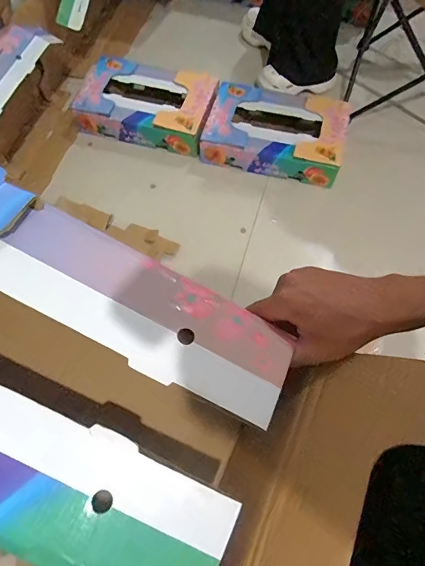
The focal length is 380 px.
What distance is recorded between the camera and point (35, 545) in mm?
262

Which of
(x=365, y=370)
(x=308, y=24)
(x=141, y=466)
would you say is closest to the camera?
(x=141, y=466)

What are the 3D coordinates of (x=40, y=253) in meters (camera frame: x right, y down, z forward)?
(-0.148, -0.025, 0.331)

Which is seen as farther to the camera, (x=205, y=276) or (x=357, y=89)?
(x=357, y=89)

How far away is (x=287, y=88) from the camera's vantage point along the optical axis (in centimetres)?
122.6

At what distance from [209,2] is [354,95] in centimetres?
77.3

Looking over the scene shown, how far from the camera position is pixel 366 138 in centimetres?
119.3

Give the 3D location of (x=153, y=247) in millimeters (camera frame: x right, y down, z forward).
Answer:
(-153, -93, 1003)

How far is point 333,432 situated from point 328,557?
0.08 metres

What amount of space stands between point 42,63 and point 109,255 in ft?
3.99

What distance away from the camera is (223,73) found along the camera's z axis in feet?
5.27

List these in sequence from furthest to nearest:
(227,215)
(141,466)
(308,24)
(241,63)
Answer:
(241,63) → (308,24) → (227,215) → (141,466)

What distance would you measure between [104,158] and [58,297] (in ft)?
3.13

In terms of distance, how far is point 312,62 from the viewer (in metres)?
1.35

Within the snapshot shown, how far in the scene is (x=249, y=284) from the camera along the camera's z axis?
938mm

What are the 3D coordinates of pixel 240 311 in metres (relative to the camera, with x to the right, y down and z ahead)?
(0.025, 0.026, 0.350)

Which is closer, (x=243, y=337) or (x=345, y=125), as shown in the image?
(x=243, y=337)

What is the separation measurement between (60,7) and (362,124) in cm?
99.1

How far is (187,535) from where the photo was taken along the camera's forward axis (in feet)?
0.90

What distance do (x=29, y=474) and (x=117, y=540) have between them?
80 mm

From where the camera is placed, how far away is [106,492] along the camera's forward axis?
0.28 metres

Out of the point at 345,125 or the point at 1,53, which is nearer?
the point at 1,53

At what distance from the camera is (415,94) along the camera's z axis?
1187mm
